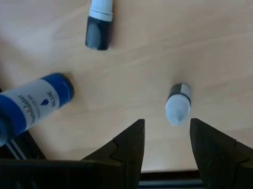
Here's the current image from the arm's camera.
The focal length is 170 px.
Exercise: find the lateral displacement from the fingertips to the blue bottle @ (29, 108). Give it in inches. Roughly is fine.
4 inches left
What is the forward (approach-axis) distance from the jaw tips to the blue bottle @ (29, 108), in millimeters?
21 millimeters
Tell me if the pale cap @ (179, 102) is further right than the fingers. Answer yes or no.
yes
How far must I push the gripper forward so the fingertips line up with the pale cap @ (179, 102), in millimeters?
26 millimeters
